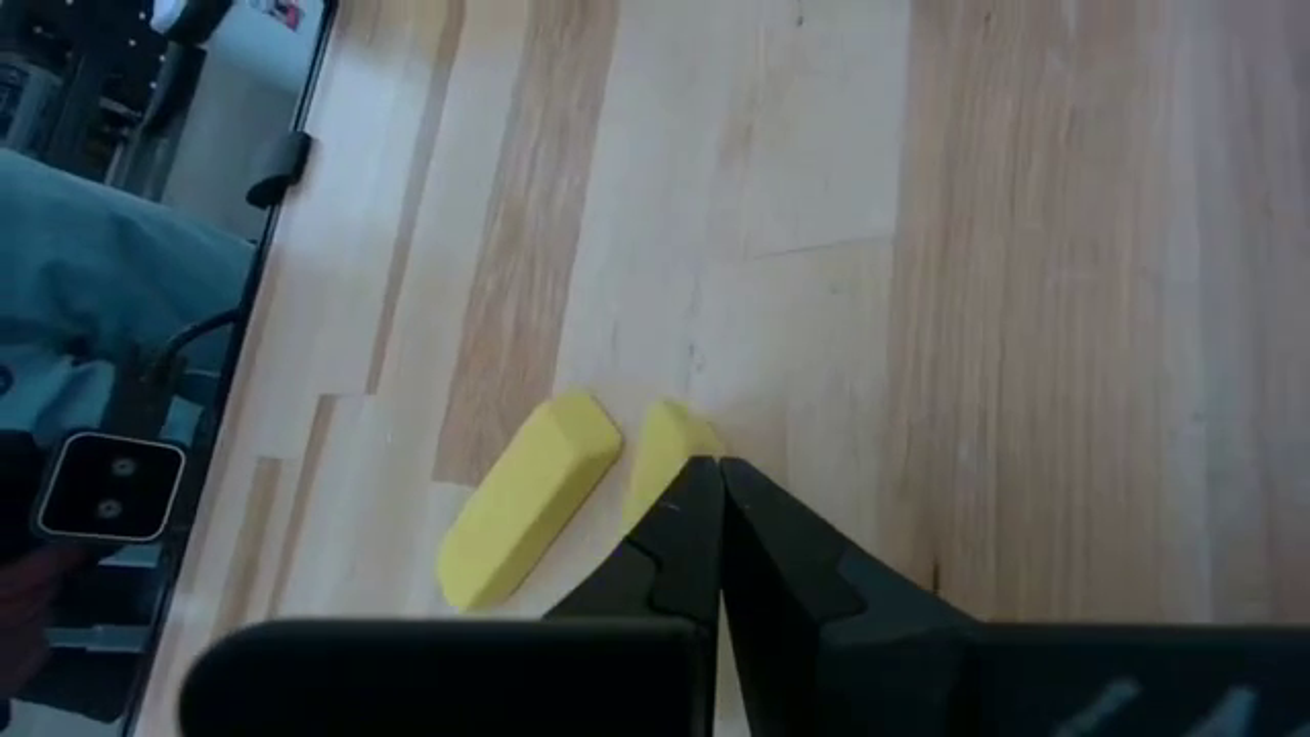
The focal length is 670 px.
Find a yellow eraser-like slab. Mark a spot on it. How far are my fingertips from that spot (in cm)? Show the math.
Where the fingertips would meet: pixel (719, 482), depth ≈ 10.9 cm
Yellow eraser-like slab: pixel (557, 459), depth ≈ 14.9 cm
Forward = object depth - fingertip depth = 14.9 - 10.9 = 4.0 cm
Right of the fingertips ≈ -3.2 cm
Down from the fingertips ≈ 0.2 cm
Distance = sqrt(forward^2 + right^2 + down^2) = sqrt(4.0^2 + (-3.2)^2 + 0.2^2) = 5.1 cm
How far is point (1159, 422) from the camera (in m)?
0.09
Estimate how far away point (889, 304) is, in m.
0.12
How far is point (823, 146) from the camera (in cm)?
13.9
